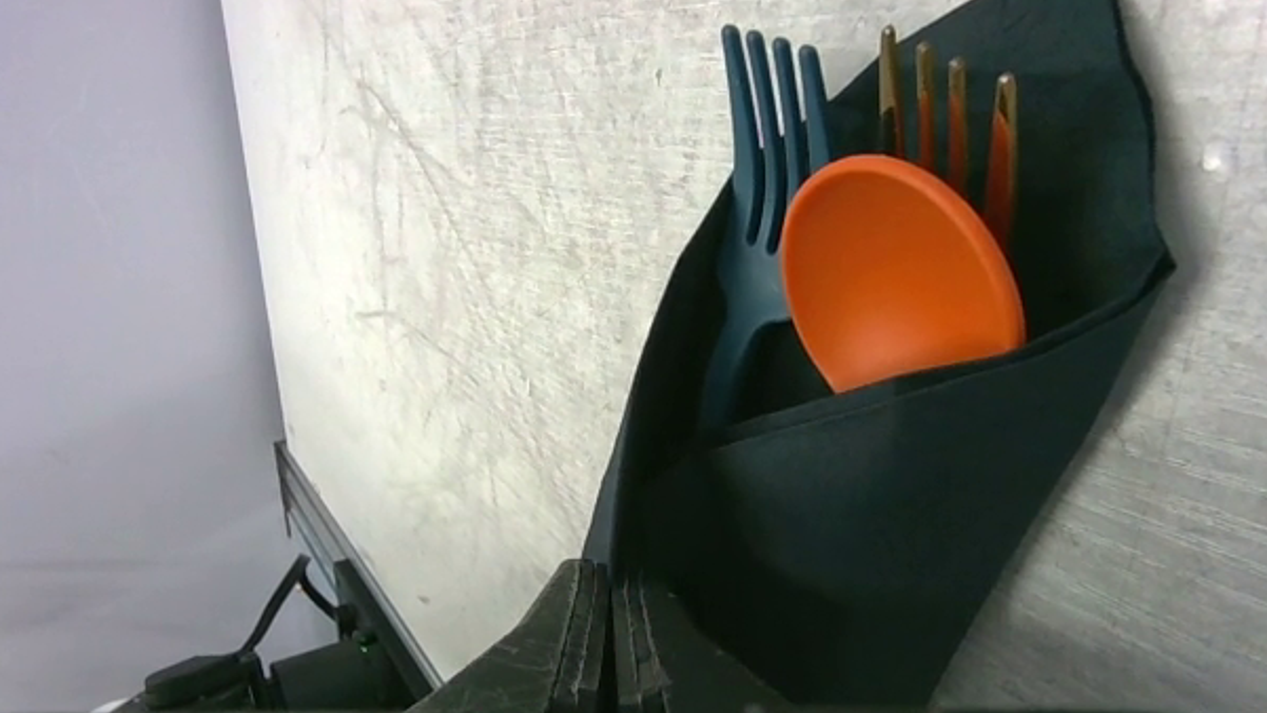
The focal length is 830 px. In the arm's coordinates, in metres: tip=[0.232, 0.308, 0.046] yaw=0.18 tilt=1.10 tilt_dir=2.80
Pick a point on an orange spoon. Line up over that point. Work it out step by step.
Orange spoon: at (901, 285)
Where the gripper would land: (771, 517)
Offset right in the image ≈ 0.037 m
Offset up in the image ≈ 0.054 m
Image right, in the arm's axes = (cos(yaw), sin(yaw)) = (cos(0.18), sin(0.18)) = (0.984, 0.179)
Image up, in the arm's axes = (-sin(yaw), cos(yaw)) = (-0.179, 0.984)
Move = offset right × image right + offset up × image up = 0.037 × (0.984, 0.179) + 0.054 × (-0.179, 0.984) = (0.027, 0.060) m
Goal = tip + move = (0.232, 0.308) + (0.027, 0.060) = (0.259, 0.368) m
Distance to move = √(0.027² + 0.060²) = 0.066 m
Already lined up (within 0.02 m)? 0.066 ≥ 0.02, so no
